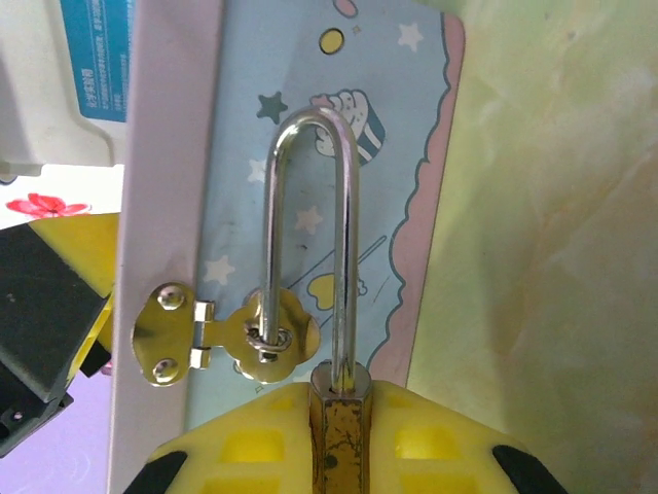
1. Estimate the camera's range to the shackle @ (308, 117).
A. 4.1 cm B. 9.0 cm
B. 9.0 cm
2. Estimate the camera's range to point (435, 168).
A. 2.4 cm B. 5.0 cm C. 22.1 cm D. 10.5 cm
D. 10.5 cm
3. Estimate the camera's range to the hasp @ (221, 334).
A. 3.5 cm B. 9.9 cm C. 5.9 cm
B. 9.9 cm
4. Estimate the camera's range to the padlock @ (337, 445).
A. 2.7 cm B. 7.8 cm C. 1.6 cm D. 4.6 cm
B. 7.8 cm
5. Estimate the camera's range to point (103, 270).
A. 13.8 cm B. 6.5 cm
A. 13.8 cm
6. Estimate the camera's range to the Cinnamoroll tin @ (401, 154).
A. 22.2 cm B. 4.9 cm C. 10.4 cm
C. 10.4 cm
